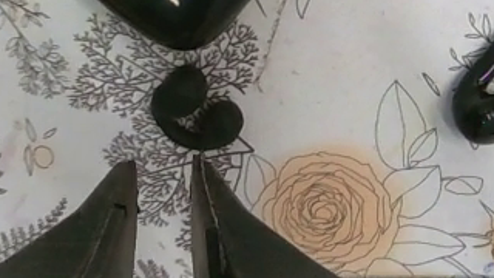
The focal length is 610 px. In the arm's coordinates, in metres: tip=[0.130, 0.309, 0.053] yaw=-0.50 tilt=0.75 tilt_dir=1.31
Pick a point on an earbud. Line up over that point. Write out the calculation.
Earbud: pixel (179, 96)
Going straight down, the gripper lands at: (189, 142)
Error right in the image ≈ -0.003 m
Error up in the image ≈ 0.014 m
Image right, in the arm's axes = (cos(yaw), sin(yaw)) = (cos(-0.50), sin(-0.50)) = (0.878, -0.479)
Image up, in the arm's axes = (-sin(yaw), cos(yaw)) = (0.479, 0.878)
Move = error right × image right + error up × image up = -0.003 × (0.878, -0.479) + 0.014 × (0.479, 0.878) = (0.004, 0.014) m
Target = tip + move = (0.130, 0.309) + (0.004, 0.014) = (0.134, 0.323) m
Distance to move = √(0.004² + 0.014²) = 0.015 m
Lined up to begin with (within 0.02 m)? 0.015 < 0.02, so yes
